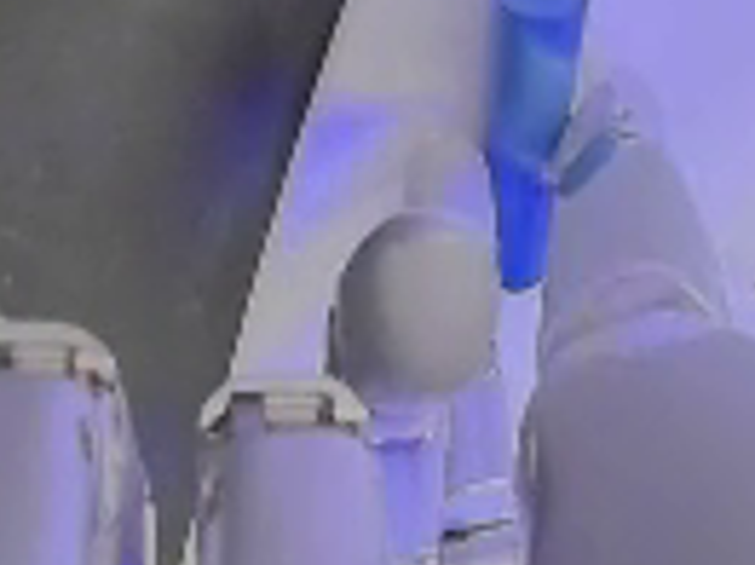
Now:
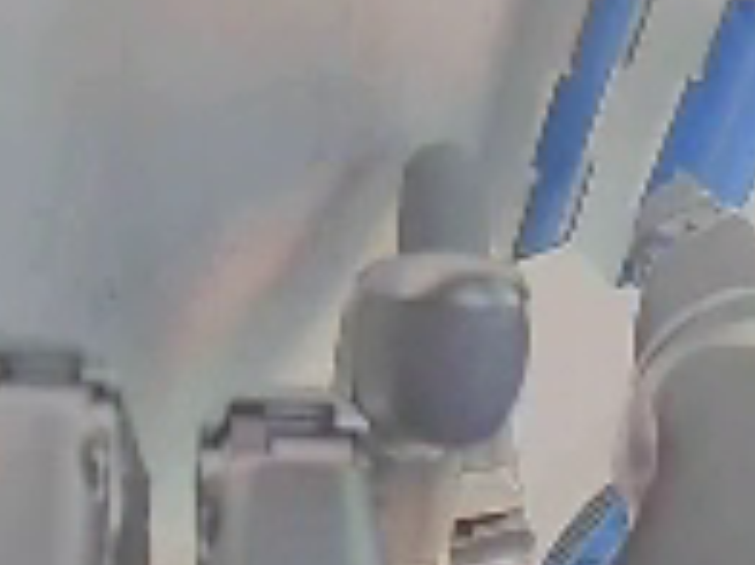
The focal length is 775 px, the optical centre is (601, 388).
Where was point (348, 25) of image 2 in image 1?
[743, 43]
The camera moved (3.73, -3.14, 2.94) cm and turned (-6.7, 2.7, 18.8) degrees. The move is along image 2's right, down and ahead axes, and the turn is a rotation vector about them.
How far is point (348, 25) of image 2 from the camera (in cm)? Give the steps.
In image 1: (743, 43)
Lens distortion: too large to triangulate
Estimated depth ≈ 10.7 cm
